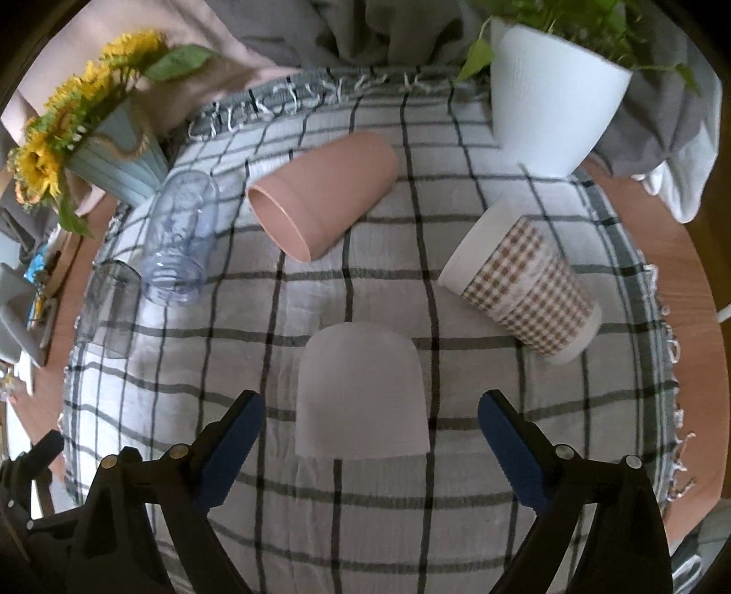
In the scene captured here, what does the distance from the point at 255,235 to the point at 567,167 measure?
322mm

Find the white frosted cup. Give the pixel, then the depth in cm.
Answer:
[361, 393], 11.9 cm

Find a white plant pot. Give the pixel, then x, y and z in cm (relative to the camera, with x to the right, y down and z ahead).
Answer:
(553,105), at (15.4, -17.4, 14.8)

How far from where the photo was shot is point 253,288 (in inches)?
8.44

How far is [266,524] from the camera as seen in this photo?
0.146m

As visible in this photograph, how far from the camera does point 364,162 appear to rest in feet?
0.608

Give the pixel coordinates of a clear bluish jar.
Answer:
[181,242]

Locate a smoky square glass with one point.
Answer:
(110, 311)

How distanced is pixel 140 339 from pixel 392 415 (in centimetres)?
26.1

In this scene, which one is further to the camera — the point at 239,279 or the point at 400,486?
the point at 239,279

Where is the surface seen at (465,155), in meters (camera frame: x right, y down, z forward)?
(0.099, -0.162, 0.244)

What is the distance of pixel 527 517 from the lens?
127 mm

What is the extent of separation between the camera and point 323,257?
0.217 metres

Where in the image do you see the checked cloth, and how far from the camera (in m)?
[366,526], 0.141 m

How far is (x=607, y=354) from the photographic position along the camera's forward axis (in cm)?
15.7

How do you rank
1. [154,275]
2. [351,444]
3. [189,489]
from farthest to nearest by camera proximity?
[154,275] → [351,444] → [189,489]

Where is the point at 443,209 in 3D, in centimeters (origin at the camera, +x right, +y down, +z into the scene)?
(6.2, -8.8, 22.1)

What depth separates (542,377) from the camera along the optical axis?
161mm

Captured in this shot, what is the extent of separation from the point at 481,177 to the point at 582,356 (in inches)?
7.18

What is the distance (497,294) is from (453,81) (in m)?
0.346

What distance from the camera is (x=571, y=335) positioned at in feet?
0.413

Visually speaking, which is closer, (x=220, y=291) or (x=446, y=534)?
(x=446, y=534)

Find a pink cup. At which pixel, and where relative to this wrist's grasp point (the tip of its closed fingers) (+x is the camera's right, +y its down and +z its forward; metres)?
(325, 197), offset (-0.030, -0.112, 0.042)
